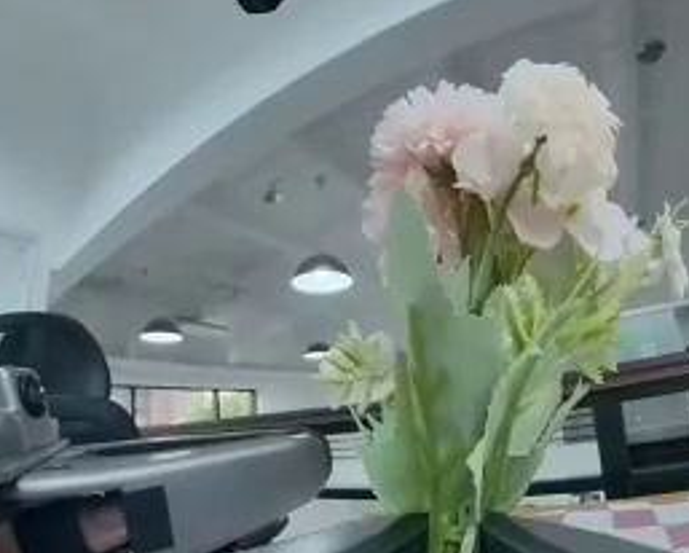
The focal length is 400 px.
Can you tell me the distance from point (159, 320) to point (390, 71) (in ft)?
17.59

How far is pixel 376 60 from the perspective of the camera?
1.55 meters

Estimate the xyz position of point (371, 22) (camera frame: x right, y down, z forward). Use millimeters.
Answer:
(63, -997, 1484)

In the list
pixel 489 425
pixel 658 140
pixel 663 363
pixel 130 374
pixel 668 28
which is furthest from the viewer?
pixel 130 374

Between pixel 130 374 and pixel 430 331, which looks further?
pixel 130 374

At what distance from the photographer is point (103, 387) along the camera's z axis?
718 millimetres

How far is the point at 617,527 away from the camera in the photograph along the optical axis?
0.43 metres

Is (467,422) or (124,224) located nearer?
(467,422)

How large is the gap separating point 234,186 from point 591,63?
12.112ft

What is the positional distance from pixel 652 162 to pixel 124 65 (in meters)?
5.84

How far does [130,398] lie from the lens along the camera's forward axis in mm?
7167

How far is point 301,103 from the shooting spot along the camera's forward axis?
70.67 inches

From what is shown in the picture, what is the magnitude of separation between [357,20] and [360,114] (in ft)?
6.20

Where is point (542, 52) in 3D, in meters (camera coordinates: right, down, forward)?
(1.506, -1.878, 2.816)

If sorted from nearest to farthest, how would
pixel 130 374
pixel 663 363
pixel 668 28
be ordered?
1. pixel 663 363
2. pixel 668 28
3. pixel 130 374

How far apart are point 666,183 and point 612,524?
19.871ft

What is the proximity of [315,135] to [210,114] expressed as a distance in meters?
1.69

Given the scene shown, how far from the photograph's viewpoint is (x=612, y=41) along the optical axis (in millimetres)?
2598

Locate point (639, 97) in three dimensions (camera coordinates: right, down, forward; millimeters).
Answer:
(2798, -1881, 3161)

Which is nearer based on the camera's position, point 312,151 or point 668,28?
point 668,28

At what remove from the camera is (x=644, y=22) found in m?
2.35

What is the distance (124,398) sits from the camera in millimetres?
7110

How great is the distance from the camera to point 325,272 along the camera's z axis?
12.550 ft
